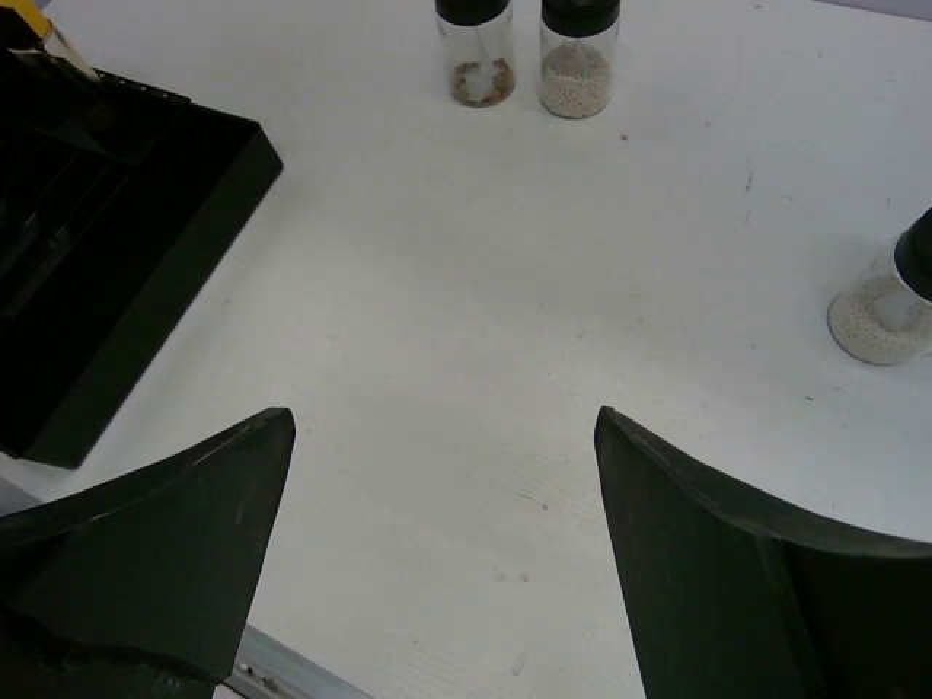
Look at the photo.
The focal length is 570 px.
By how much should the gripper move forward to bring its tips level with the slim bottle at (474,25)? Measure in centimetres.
41.8 centimetres
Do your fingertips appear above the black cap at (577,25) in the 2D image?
no
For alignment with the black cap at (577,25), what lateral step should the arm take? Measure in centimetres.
8.9 centimetres to the right
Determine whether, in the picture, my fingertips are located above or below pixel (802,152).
below
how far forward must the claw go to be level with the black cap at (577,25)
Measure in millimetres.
392 millimetres
